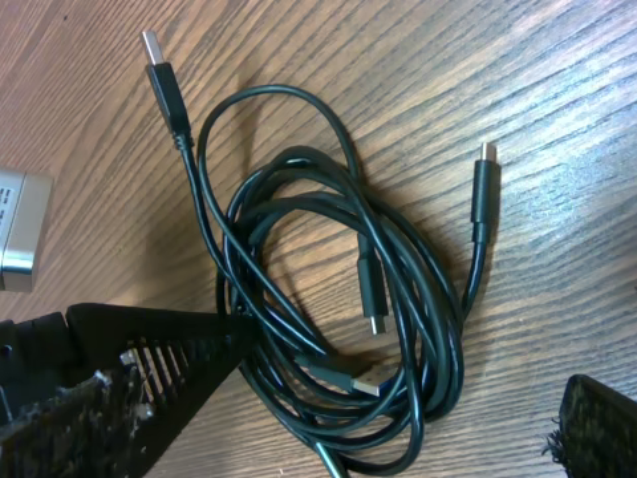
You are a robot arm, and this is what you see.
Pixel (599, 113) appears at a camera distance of 13.5 centimeters.
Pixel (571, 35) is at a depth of 13.8 centimeters.
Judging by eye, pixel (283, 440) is 22.8 centimeters from the camera.
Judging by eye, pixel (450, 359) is 15.4 centimeters from the camera.
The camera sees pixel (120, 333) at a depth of 17.0 centimeters.
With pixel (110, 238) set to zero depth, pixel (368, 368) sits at -11.0 centimeters.
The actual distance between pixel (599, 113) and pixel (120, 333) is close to 18.9 centimeters.
